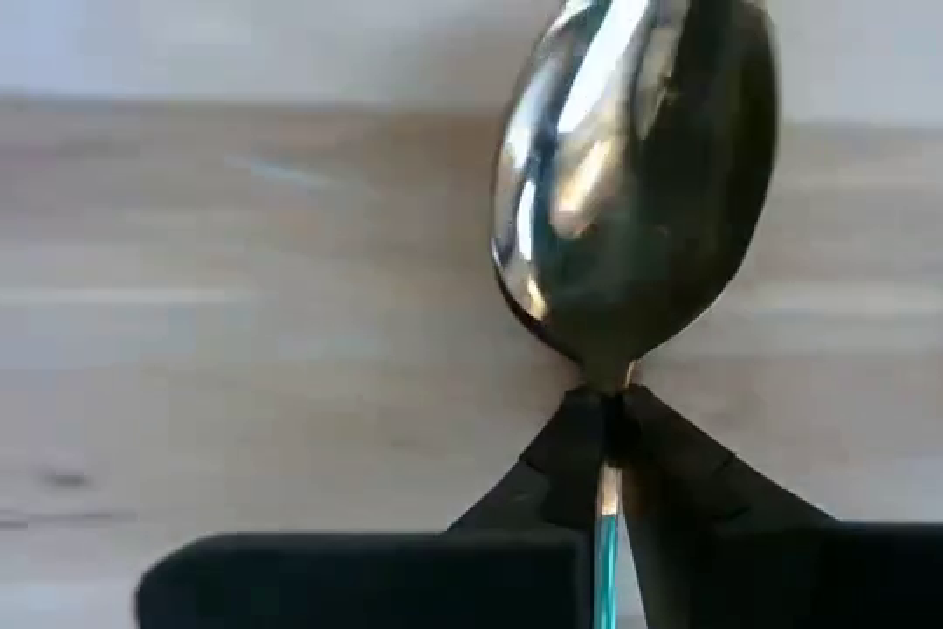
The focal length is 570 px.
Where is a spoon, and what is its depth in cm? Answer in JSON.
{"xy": [638, 154], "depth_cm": 8.8}
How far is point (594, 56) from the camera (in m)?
0.084
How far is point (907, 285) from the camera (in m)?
0.106
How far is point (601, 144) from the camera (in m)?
0.087
